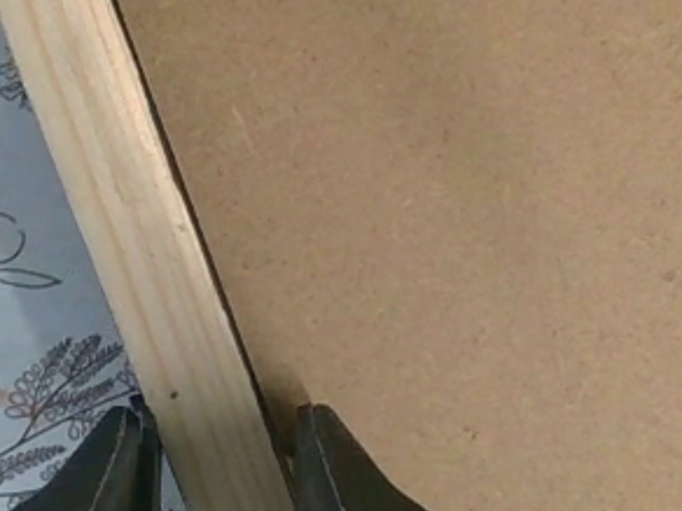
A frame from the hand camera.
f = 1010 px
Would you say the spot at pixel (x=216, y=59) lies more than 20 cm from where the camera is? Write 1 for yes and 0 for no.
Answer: 0
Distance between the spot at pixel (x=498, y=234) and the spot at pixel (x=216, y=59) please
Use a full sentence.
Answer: The segment joining the spot at pixel (x=498, y=234) and the spot at pixel (x=216, y=59) has a length of 5.0 cm.
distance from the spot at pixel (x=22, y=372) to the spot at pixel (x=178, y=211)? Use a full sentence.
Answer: The straight-line distance between the spot at pixel (x=22, y=372) and the spot at pixel (x=178, y=211) is 4.0 cm.
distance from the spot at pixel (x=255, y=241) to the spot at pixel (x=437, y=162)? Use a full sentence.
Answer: The Euclidean distance from the spot at pixel (x=255, y=241) to the spot at pixel (x=437, y=162) measures 2.9 cm.
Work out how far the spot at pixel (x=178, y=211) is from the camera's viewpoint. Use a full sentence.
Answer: The distance from the camera to the spot at pixel (x=178, y=211) is 13.7 cm.
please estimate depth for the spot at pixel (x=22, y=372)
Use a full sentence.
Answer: The spot at pixel (x=22, y=372) has a depth from the camera of 15.2 cm.
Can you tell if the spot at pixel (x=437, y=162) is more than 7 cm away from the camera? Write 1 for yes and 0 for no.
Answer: 1
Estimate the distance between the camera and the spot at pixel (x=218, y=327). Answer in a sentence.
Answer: The distance between the camera and the spot at pixel (x=218, y=327) comes out to 13.8 cm.
